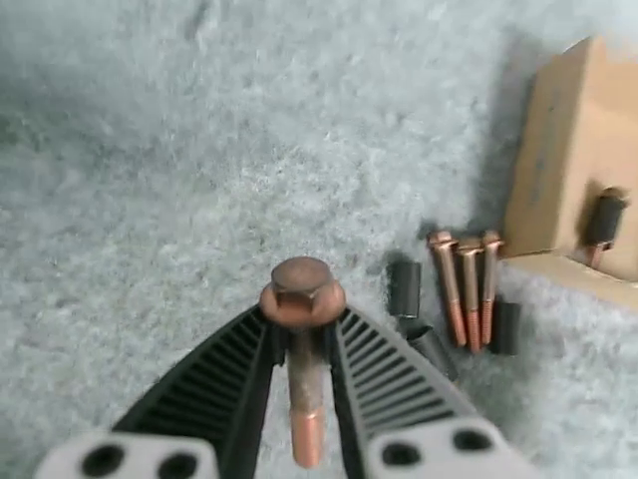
Checking the spot at pixel (248,181) against the bolt near (302,295), the farther from the camera turns out to be the spot at pixel (248,181).
Checking the spot at pixel (496,451) against the spot at pixel (39,112), the farther from the camera turns out to be the spot at pixel (39,112).
Checking the spot at pixel (516,136) against the spot at pixel (285,109), the farther from the camera turns out to be the spot at pixel (516,136).
The spot at pixel (365,58) is at a depth of 32 centimetres.
The spot at pixel (341,231) sits 29 centimetres from the camera.
Measured point to point, the spot at pixel (285,109) and the bolt near (302,295) are 21 centimetres apart.
